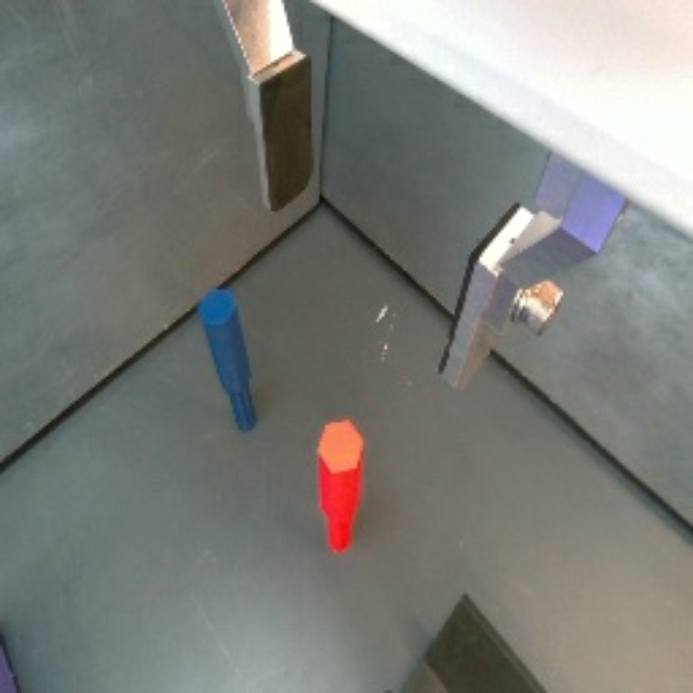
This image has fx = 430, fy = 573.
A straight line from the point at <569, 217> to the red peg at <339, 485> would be 150 mm long.
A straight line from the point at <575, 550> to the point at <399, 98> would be 310 mm long.
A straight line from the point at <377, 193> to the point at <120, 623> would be 330 mm long.
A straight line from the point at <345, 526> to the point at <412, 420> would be 99 mm long.
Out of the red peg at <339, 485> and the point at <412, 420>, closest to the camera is the red peg at <339, 485>.
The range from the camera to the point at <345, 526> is 255 mm.
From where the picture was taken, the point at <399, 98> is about 385 mm away.
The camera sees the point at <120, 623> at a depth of 262 mm.
